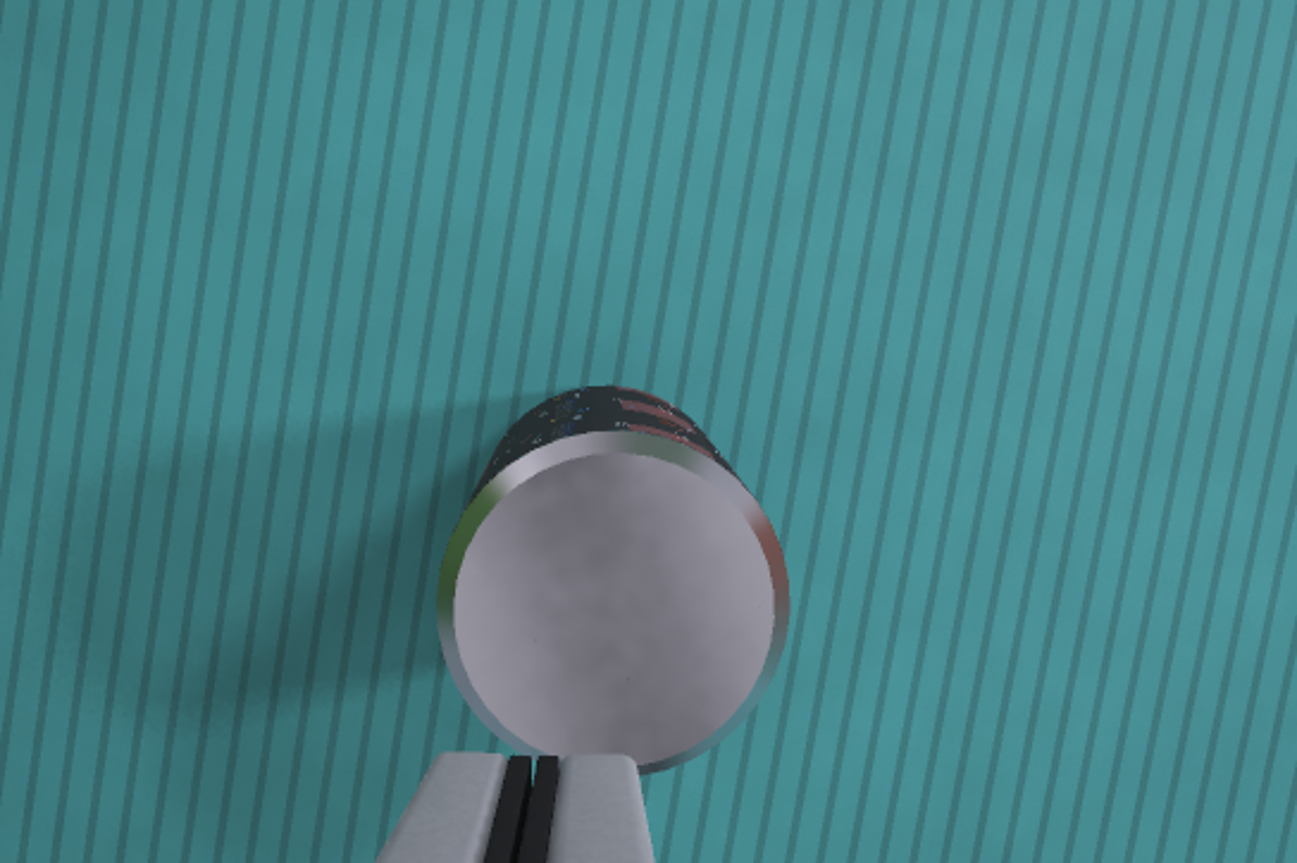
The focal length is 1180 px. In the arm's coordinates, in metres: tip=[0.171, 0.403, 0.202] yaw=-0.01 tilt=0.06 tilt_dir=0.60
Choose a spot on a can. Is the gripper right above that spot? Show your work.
Can: pixel (611, 585)
Going straight down, the gripper lands at: (558, 550)
Error right in the picture ≈ 0.011 m
Error up in the picture ≈ -0.007 m
Picture right, in the arm's axes = (cos(yaw), sin(yaw)) = (cos(-0.01), sin(-0.01)) = (1.000, -0.010)
Picture up, in the arm's axes = (-sin(yaw), cos(yaw)) = (0.010, 1.000)
Move = error right × picture right + error up × picture up = 0.011 × (1.000, -0.010) + (-0.007) × (0.010, 1.000) = (0.011, -0.007) m
Goal = tip + move = (0.171, 0.403) + (0.011, -0.007) = (0.182, 0.396) m
Length of the move = √(0.011² + (-0.007)²) = 0.013 m
Lined up (within 0.02 m)? 0.013 < 0.02, so yes
